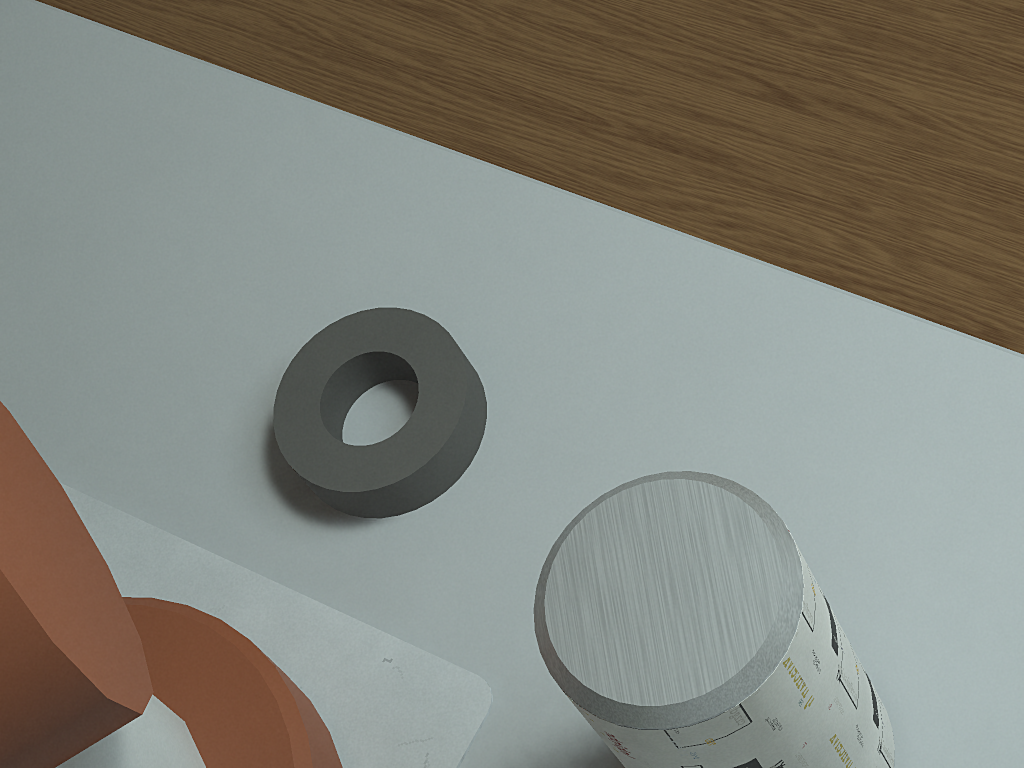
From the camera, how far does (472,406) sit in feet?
2.61

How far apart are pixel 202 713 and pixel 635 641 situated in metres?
0.18

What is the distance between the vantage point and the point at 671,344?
0.80m

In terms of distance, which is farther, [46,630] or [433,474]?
[433,474]

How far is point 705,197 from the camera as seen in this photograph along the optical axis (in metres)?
1.58

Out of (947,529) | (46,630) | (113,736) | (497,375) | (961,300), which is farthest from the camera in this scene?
(961,300)

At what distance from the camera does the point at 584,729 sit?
0.75 m

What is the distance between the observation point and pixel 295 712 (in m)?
0.74

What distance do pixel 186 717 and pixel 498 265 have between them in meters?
0.18

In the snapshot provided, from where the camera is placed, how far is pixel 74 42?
93.3cm

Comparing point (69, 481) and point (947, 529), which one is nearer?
point (947, 529)

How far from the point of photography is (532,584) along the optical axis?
2.549 feet

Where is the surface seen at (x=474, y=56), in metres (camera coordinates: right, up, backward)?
(-0.024, 0.207, -1.681)

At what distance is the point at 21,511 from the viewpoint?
62.7 centimetres

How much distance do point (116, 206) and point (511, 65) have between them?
79.9cm

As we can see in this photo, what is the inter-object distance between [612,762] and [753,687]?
140mm

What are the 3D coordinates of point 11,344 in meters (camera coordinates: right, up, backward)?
(-0.166, 0.013, -0.880)

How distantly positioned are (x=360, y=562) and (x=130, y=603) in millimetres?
71

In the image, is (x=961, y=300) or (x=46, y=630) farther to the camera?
(x=961, y=300)

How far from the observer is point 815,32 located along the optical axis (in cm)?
160.7

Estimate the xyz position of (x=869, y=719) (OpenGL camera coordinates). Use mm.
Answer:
(92, -86, -684)

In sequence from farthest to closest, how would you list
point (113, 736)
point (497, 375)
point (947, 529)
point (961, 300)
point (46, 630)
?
point (961, 300) > point (497, 375) > point (947, 529) > point (113, 736) > point (46, 630)

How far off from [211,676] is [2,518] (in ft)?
0.52
